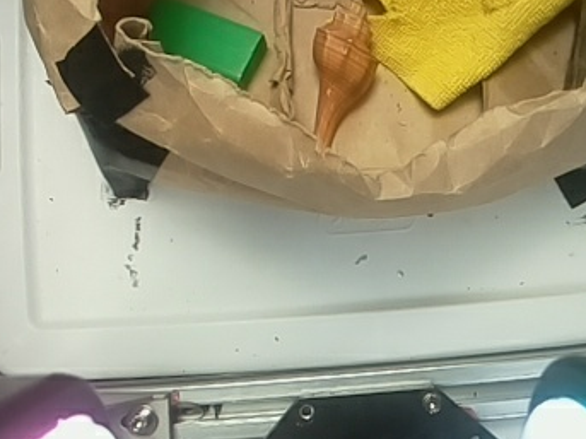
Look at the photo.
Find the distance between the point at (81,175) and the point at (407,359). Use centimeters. 20.2
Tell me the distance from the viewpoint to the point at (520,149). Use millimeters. 182
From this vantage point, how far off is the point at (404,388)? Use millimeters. 292
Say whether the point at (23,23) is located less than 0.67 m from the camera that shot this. yes
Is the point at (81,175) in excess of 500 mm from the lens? no
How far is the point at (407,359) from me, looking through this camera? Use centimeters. 29.5
